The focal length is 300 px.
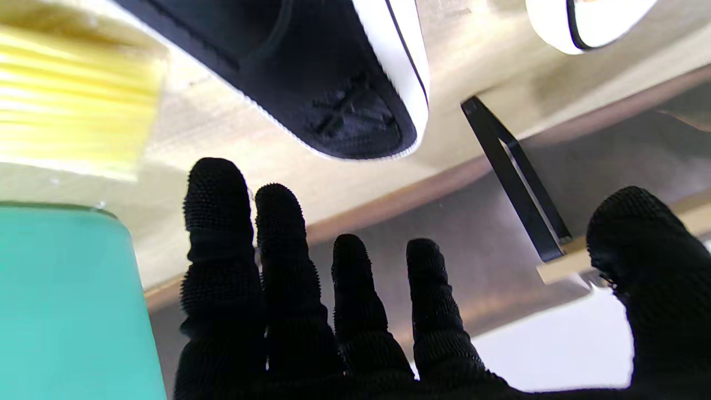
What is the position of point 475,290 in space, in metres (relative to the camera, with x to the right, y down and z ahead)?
(0.146, 0.121, 0.395)

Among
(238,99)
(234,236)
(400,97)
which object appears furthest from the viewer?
(238,99)

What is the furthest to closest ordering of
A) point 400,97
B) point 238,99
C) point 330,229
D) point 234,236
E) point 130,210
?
point 330,229 → point 130,210 → point 238,99 → point 400,97 → point 234,236

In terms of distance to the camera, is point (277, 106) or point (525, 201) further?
point (525, 201)

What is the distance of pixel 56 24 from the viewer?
108 mm

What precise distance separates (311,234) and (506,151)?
29.0 centimetres

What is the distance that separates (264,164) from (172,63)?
11.5 cm

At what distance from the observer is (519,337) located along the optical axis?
374 mm

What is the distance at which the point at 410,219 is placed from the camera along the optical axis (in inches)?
16.91

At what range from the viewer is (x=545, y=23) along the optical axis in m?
0.156

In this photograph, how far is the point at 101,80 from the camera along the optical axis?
4.51 inches

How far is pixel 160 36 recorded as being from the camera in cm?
8.3

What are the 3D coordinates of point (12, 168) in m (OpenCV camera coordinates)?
(-0.188, -0.016, 0.159)

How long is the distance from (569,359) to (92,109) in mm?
478

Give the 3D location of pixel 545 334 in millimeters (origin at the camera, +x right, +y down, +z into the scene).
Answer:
(221, 166, 367)

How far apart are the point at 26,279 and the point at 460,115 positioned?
0.337m

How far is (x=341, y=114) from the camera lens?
0.403 feet

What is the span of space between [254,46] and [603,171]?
18.34 inches

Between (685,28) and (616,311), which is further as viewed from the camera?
(616,311)

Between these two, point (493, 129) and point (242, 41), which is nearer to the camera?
point (242, 41)

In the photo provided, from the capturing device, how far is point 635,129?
0.402 metres

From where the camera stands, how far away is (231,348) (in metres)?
0.074
